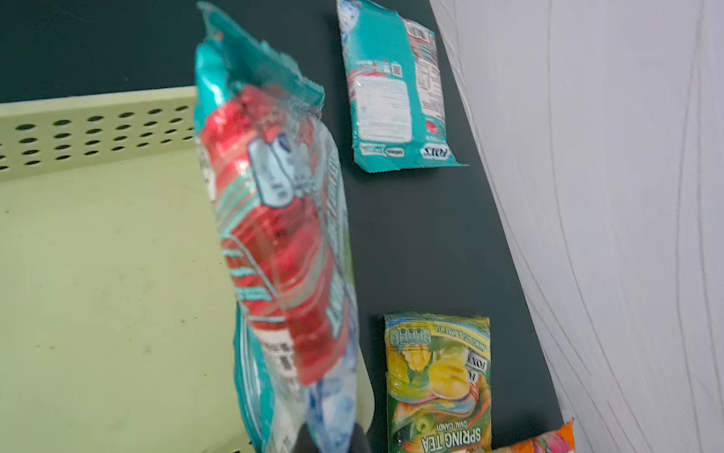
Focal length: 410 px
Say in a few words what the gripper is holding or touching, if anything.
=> A teal and red plastic packet
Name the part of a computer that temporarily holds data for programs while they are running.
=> RAM, or main memory
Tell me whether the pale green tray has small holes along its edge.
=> Yes, it has small holes.
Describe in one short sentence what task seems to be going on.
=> The gripper seems to be moving packaged snacks or candy into or out of a light green tray.
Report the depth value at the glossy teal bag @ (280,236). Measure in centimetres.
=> 7.1
